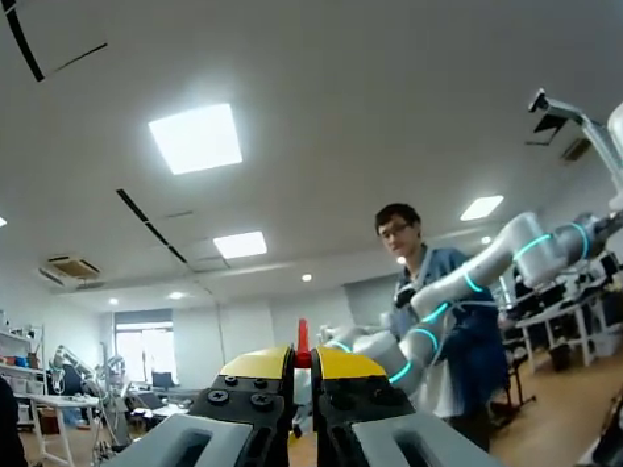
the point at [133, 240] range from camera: 2.76 metres
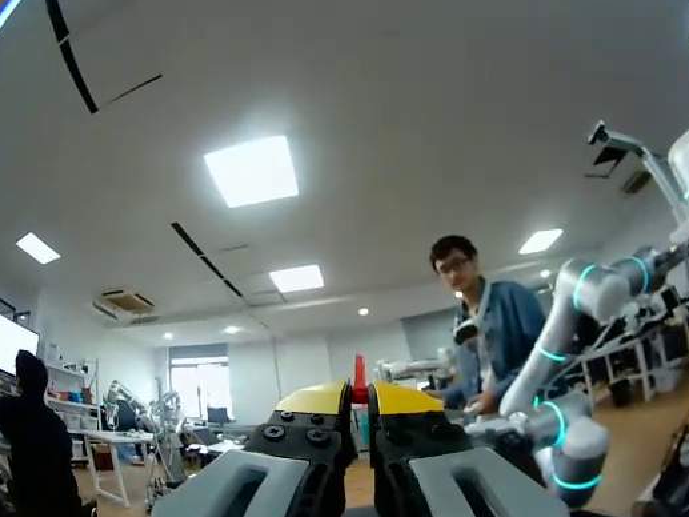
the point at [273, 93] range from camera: 1.41 metres
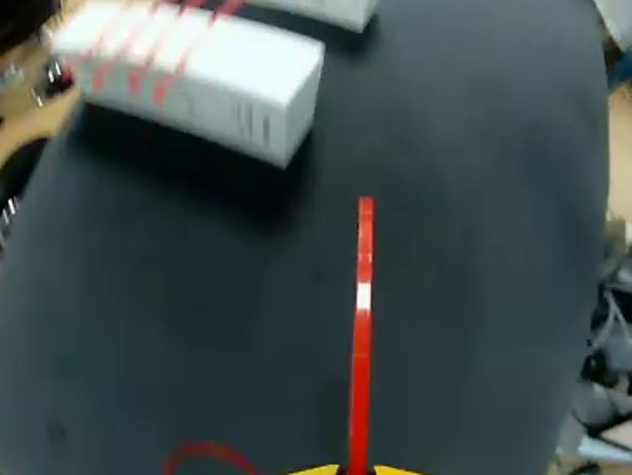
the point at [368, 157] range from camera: 0.37 metres
